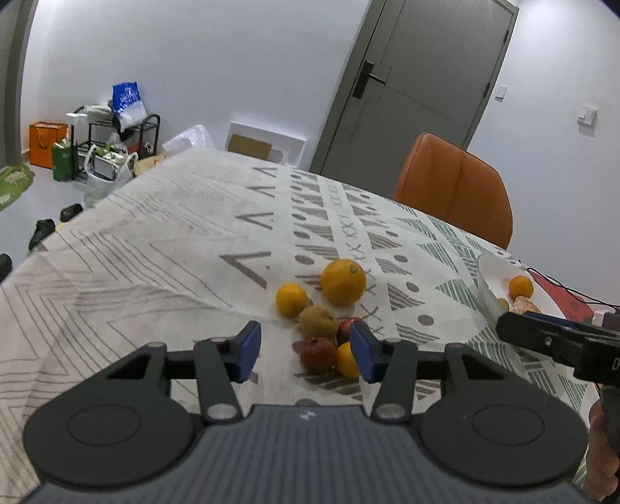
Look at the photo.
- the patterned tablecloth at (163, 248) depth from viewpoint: 22.3 cm
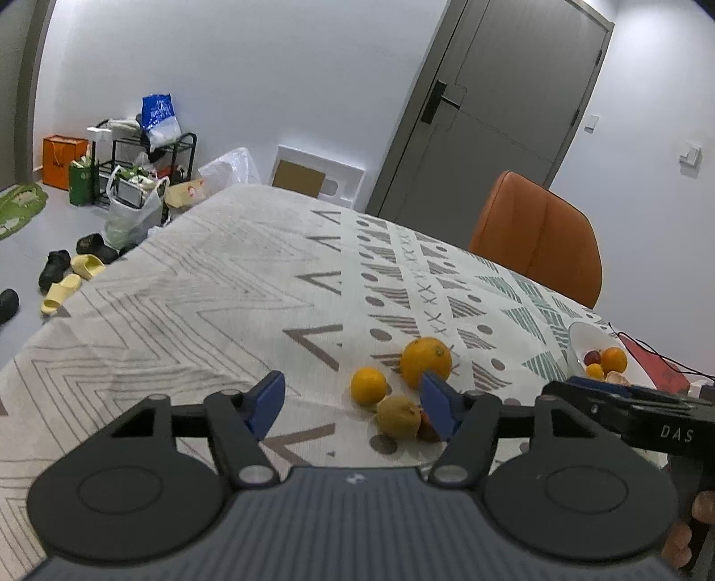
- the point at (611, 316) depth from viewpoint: 98.2 cm
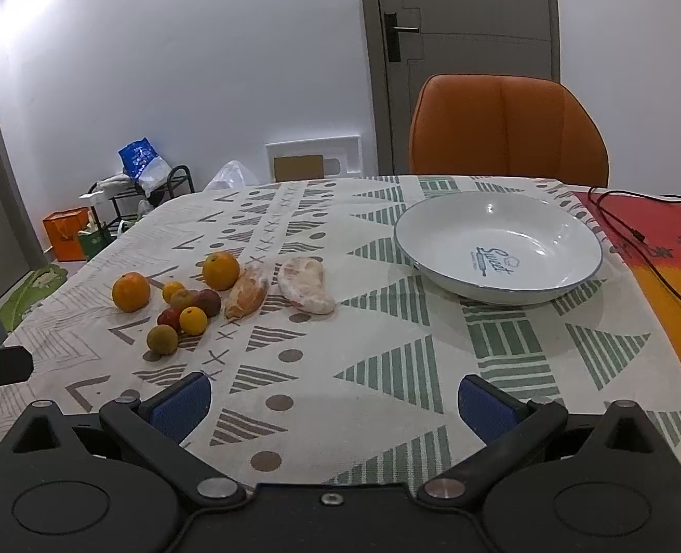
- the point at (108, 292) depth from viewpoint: 40.1 cm
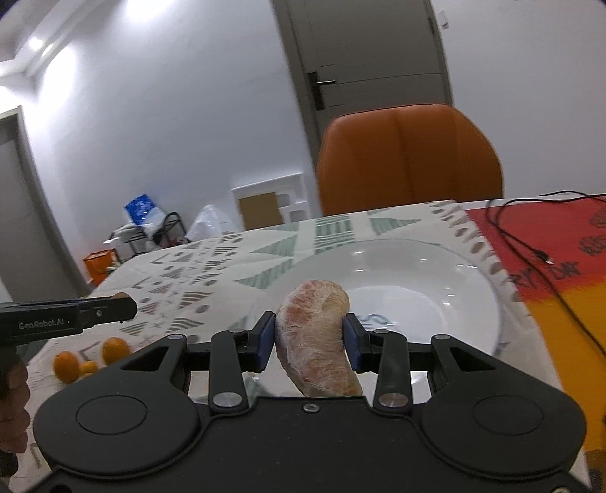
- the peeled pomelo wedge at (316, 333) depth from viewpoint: 11.5 cm
